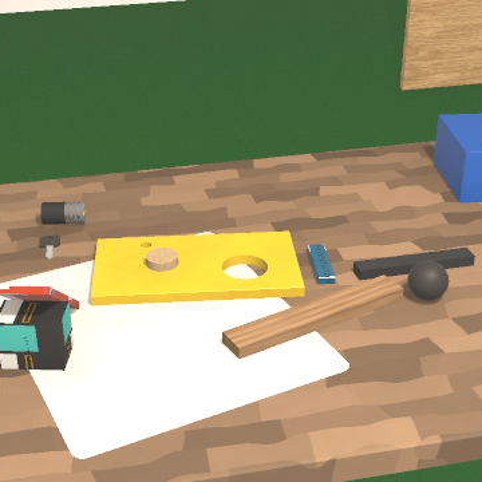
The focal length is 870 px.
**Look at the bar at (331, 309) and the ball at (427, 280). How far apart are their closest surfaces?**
0.2 in

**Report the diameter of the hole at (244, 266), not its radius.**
1.9 in

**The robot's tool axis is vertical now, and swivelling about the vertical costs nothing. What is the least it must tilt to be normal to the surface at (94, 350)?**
0 degrees

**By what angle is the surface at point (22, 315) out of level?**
0 degrees

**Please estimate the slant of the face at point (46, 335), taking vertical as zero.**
0 degrees

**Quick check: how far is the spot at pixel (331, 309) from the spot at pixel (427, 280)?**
3.9 in

